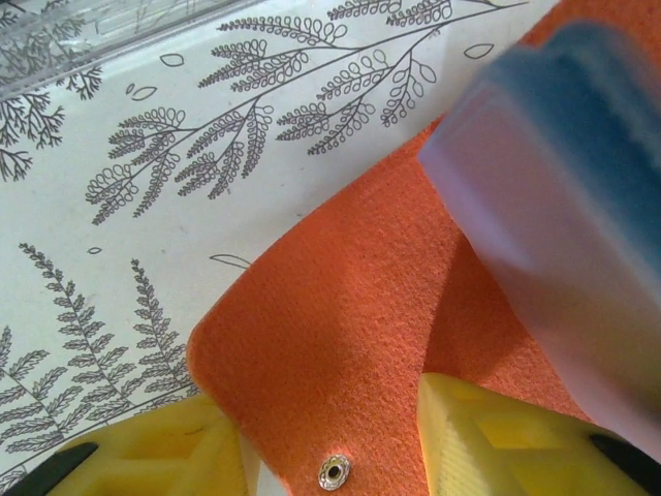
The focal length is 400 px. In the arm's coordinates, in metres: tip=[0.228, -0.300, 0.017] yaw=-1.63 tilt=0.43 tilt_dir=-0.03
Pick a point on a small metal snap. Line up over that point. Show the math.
Small metal snap: at (334, 472)
Going straight down, the gripper lands at: (341, 395)
Offset right in the image ≈ -0.002 m
Offset up in the image ≈ -0.015 m
Image right, in the arm's axes = (cos(yaw), sin(yaw)) = (cos(-1.63), sin(-1.63)) = (-0.059, -0.998)
Image up, in the arm's axes = (-sin(yaw), cos(yaw)) = (0.998, -0.059)
Move = offset right × image right + offset up × image up = -0.002 × (-0.059, -0.998) + (-0.015) × (0.998, -0.059) = (-0.015, 0.003) m
New position = tip + move = (0.228, -0.300) + (-0.015, 0.003) = (0.213, -0.297) m
Distance to move = √((-0.015)² + 0.003²) = 0.015 m
Lined up to begin with (within 0.02 m)? 0.015 < 0.02, so yes
